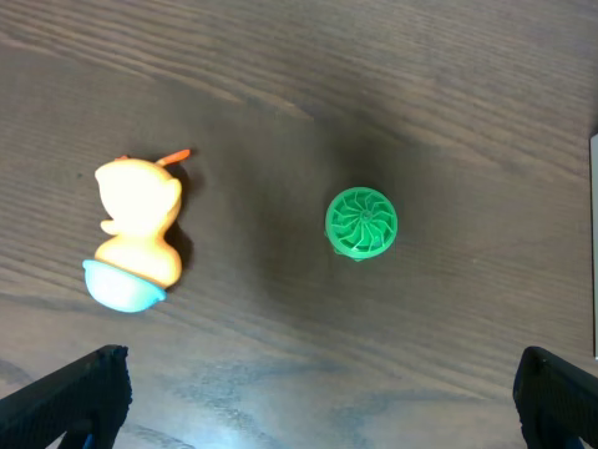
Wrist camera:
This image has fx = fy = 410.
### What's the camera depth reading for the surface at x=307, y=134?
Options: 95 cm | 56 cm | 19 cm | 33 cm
33 cm

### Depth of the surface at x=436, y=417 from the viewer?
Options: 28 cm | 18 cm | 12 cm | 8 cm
28 cm

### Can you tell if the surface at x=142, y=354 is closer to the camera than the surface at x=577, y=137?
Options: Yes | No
Yes

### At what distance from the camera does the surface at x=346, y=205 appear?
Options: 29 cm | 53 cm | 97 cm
29 cm

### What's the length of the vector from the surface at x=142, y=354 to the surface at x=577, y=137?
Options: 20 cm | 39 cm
39 cm

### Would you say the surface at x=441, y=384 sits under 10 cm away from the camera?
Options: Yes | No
No

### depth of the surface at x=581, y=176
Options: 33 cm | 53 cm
33 cm

